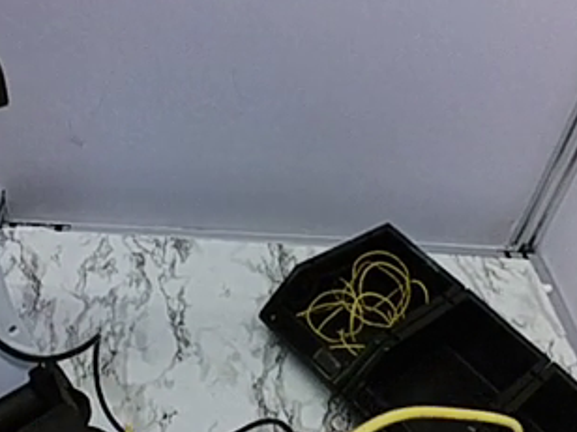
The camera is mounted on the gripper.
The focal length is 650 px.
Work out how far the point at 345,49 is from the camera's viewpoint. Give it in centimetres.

The camera sees the point at 345,49 at a depth of 71.4 cm.

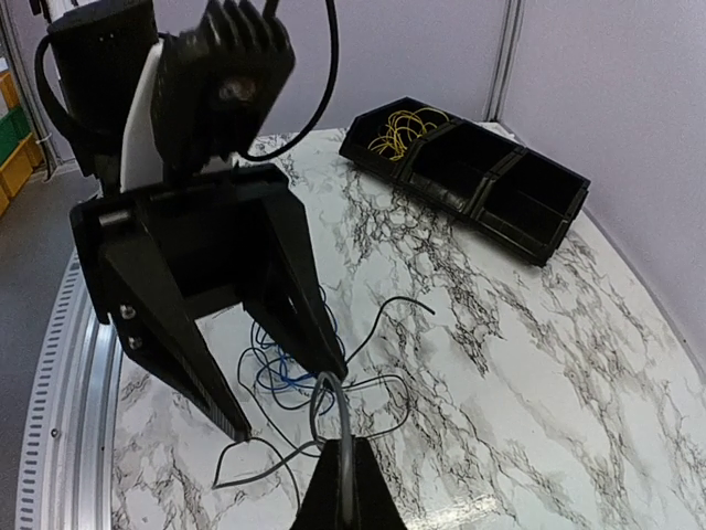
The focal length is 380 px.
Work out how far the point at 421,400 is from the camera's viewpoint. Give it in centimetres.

The camera sees the point at 421,400 at a depth of 34.8 cm.

